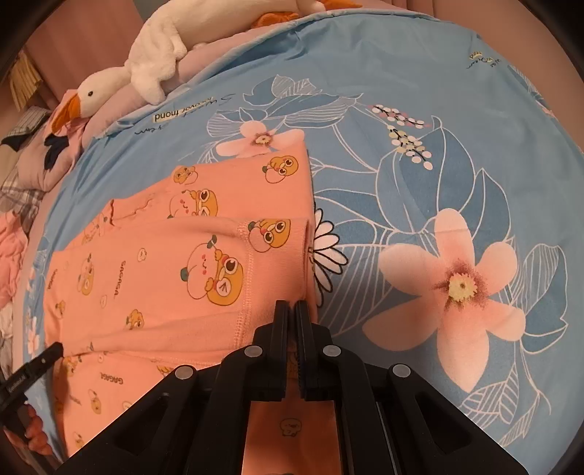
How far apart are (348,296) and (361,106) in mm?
187

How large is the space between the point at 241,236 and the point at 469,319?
14.5cm

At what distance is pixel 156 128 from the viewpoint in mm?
276

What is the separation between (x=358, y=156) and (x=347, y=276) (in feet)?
0.311

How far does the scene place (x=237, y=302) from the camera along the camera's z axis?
0.401ft

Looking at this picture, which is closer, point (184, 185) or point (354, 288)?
point (354, 288)

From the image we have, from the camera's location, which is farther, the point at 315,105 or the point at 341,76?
the point at 341,76

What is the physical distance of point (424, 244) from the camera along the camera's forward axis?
0.385 ft

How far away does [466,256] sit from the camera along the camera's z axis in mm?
107

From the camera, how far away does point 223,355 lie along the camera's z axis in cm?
11.0

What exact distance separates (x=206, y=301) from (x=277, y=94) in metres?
0.254

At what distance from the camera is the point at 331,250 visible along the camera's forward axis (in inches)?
5.13

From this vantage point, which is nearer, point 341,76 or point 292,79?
point 341,76

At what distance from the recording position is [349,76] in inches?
8.84

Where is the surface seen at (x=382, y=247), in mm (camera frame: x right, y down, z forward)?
(53, -2, 124)

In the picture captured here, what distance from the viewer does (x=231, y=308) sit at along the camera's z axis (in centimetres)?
12.2

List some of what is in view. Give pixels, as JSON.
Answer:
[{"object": "plush goose", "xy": [146, 58]}]

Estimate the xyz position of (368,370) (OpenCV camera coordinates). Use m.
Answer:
(0.028, 0.044, 0.071)
